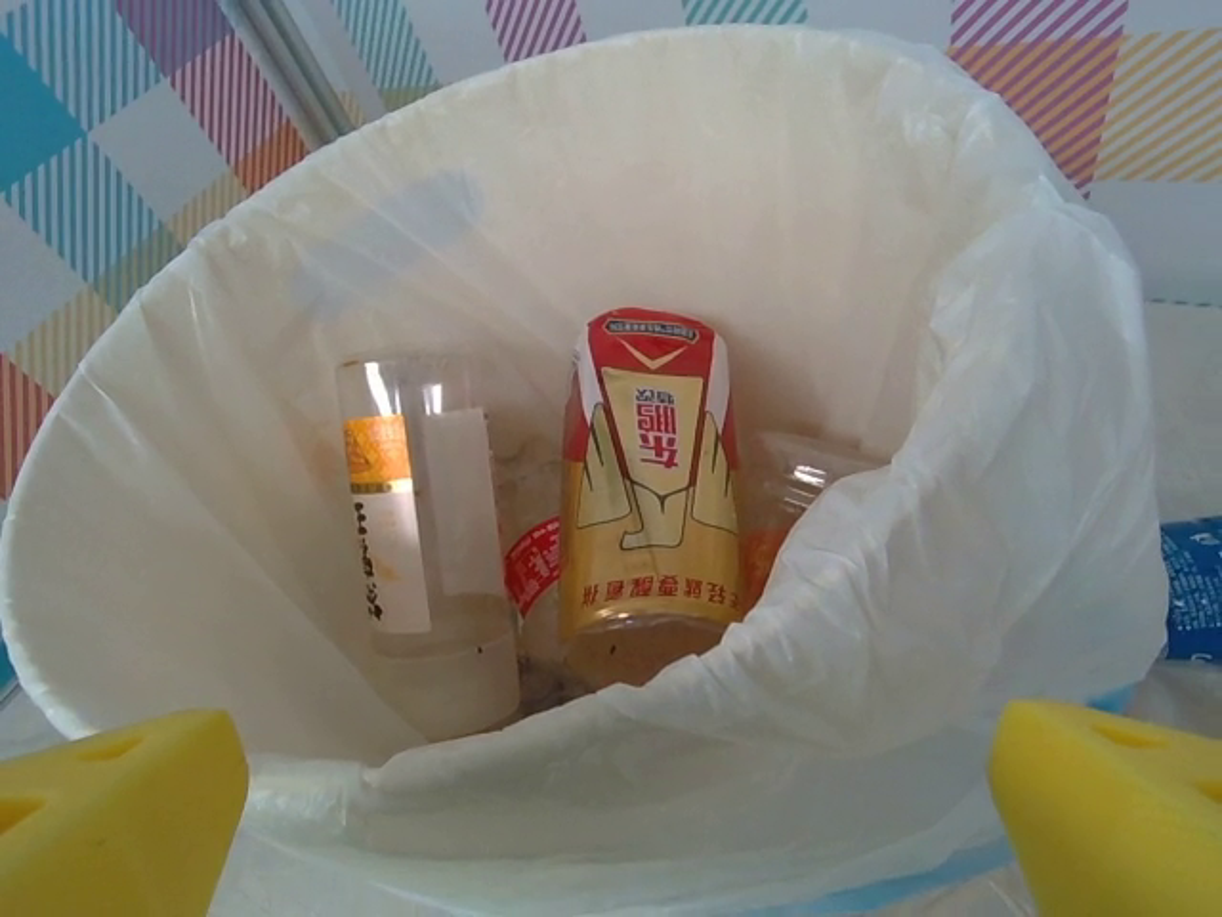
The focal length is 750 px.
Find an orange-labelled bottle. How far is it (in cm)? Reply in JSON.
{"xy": [405, 554], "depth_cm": 28.5}
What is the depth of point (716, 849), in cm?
13.0
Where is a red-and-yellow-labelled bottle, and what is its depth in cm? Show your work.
Position in the image: (653, 488)
Edge pixels: (562, 496), (737, 496)
Size in the image = 737 - 562 = 175 px
True size ≈ 6.3 cm
Distance = focal length * true size / size in the image = 750 * 6.3 / 175 = 27.0 cm
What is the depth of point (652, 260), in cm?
32.1
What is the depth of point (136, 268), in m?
0.671
